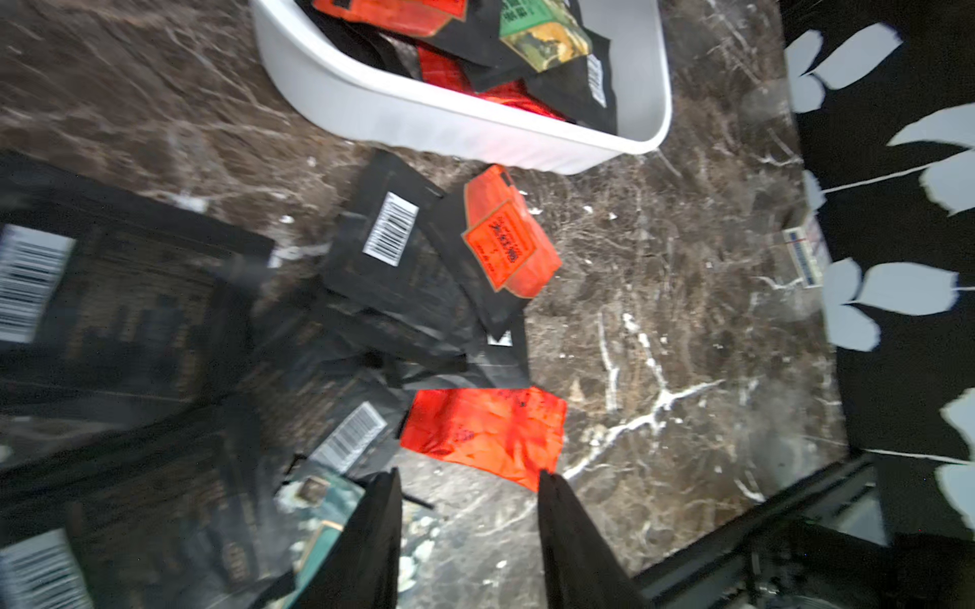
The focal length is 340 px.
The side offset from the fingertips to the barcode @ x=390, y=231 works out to 4 cm to the left.
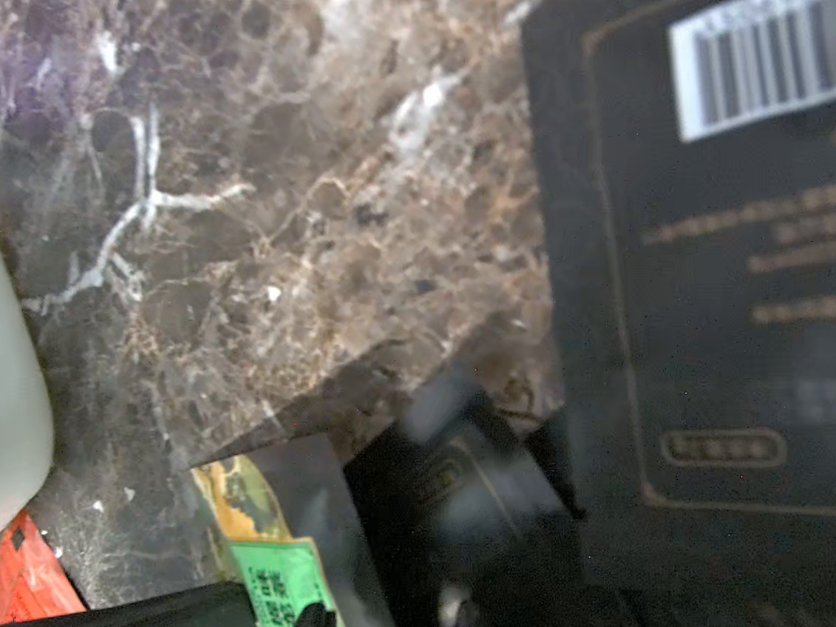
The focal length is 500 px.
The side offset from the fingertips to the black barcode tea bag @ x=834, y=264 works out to 6 cm to the right.
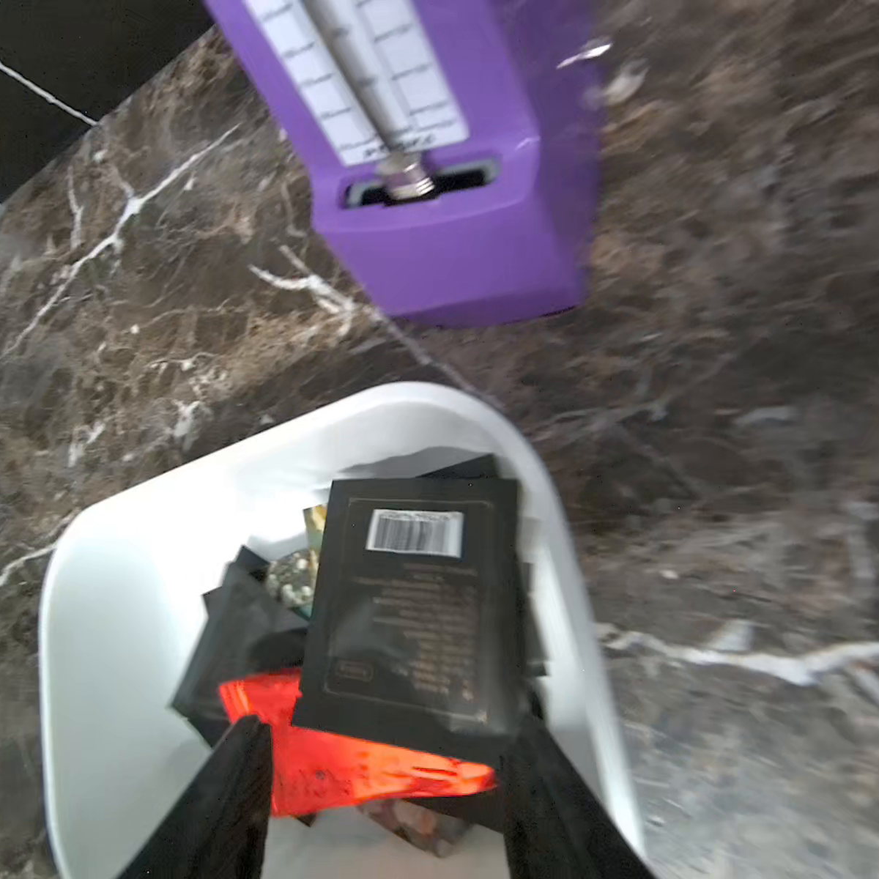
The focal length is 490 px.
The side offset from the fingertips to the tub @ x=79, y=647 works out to 15 cm to the left.
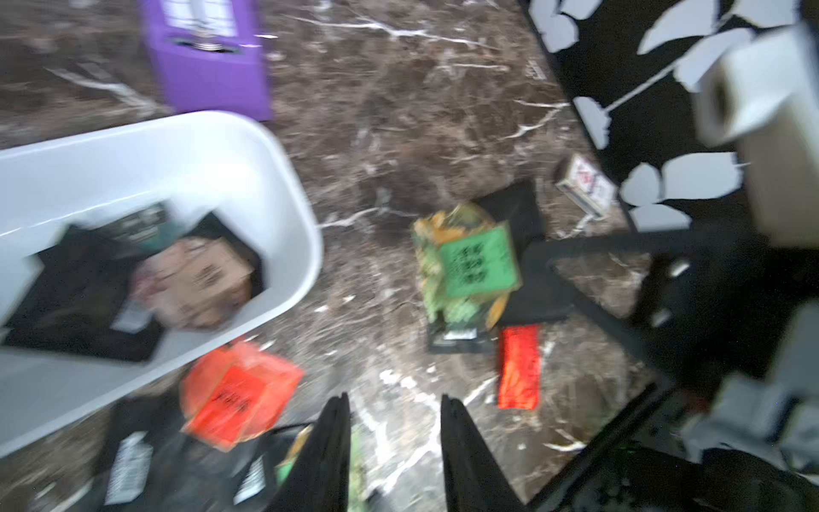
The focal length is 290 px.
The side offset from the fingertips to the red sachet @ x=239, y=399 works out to 13 cm to the left.
